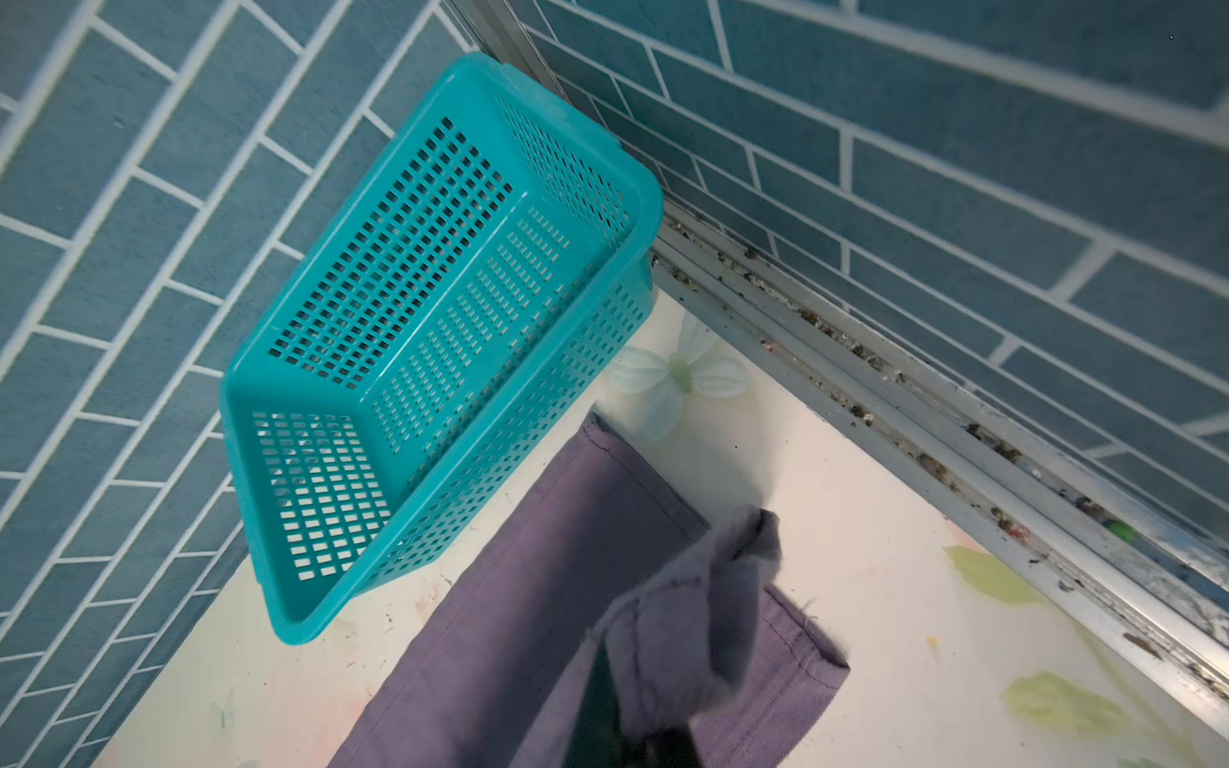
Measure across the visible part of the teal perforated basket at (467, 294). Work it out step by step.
Real size ≈ 35.8 cm
Opposite edges: (256, 573), (597, 125)
Size in pixels = √((597 - 256)² + (573 - 125)²) = 563 px
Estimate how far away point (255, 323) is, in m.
0.38
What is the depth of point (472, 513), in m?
0.35
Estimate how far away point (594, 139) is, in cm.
25.9
